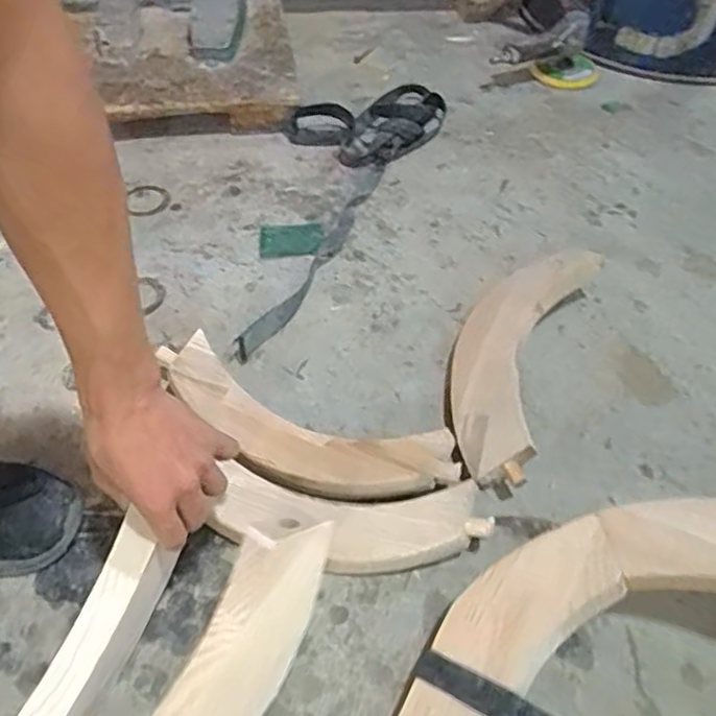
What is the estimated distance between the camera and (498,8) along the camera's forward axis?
1.312 meters

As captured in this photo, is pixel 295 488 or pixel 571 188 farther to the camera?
pixel 571 188

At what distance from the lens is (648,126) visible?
3.373 ft

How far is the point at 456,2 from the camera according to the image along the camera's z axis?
1347 millimetres

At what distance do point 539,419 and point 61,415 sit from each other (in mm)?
503

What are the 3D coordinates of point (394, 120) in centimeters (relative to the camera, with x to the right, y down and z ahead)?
(5.4, -35.7, 98.0)

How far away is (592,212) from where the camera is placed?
0.915 m

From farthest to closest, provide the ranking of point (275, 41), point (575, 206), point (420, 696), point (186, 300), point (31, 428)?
point (275, 41)
point (575, 206)
point (186, 300)
point (31, 428)
point (420, 696)

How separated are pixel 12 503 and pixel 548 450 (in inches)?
19.76

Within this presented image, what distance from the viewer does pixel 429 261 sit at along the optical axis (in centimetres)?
83.8

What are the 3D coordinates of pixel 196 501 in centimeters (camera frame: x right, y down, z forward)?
(-11.8, 10.5, 47.7)

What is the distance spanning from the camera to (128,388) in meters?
0.429

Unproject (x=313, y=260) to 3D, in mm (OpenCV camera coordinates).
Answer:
(-57, -125, 832)

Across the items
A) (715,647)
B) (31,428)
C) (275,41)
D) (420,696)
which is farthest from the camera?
(275,41)

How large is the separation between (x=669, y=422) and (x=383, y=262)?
0.384 m

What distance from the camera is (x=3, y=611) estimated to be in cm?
55.4

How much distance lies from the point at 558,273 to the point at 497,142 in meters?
0.340

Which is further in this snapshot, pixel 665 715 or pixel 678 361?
pixel 678 361

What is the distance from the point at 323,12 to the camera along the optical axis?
1.300 meters

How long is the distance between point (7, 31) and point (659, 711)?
0.619m

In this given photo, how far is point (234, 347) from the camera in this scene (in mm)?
736

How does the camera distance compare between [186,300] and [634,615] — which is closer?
[634,615]

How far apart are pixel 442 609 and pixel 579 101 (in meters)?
0.884
